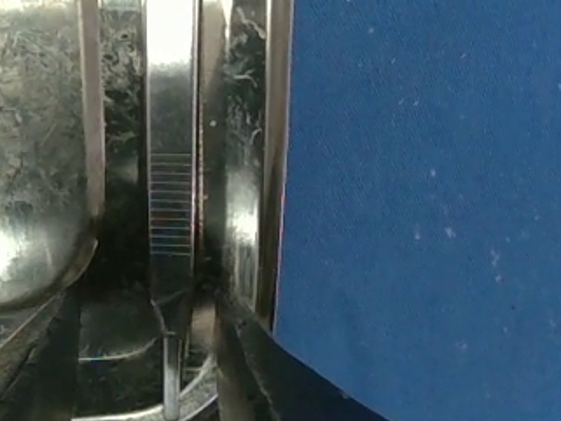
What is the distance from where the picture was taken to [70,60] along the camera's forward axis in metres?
0.131

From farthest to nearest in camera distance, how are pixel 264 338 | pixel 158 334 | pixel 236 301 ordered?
pixel 158 334 > pixel 236 301 > pixel 264 338

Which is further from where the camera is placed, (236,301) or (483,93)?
(483,93)

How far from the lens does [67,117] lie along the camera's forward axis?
0.441ft

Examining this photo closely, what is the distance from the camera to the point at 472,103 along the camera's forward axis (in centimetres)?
15.6

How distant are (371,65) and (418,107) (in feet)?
0.049

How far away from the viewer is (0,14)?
0.125 m

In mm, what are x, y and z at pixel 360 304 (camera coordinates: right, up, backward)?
(19, -22, -167)

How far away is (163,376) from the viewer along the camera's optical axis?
0.158 meters

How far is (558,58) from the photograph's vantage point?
0.158m

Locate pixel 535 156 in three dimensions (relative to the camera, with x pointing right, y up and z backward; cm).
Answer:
(5.8, 1.3, -16.5)

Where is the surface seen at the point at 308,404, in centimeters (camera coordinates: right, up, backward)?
(0.3, -2.4, -8.8)

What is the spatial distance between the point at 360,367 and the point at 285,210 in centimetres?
4.7

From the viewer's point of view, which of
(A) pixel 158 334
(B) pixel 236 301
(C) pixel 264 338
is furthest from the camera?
(A) pixel 158 334

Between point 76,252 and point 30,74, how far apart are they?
0.129 ft

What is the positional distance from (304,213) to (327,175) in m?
0.010

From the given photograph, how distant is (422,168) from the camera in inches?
6.27

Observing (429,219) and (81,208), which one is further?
(429,219)

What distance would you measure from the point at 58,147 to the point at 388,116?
7.1cm

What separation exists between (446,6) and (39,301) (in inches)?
4.26

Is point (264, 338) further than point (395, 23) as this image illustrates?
No

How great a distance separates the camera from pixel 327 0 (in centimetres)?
14.1

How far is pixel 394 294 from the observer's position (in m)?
0.168
